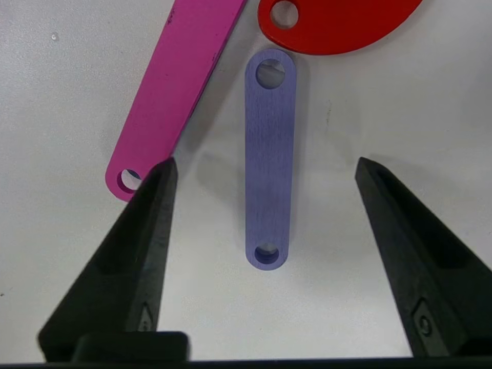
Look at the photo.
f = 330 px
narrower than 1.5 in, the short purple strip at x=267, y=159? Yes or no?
yes
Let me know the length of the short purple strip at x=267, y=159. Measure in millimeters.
89 mm
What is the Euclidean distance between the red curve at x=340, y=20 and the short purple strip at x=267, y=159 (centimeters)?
5.3 cm
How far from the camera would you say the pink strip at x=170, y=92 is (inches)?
4.6 in
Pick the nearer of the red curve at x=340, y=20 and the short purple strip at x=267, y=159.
the red curve
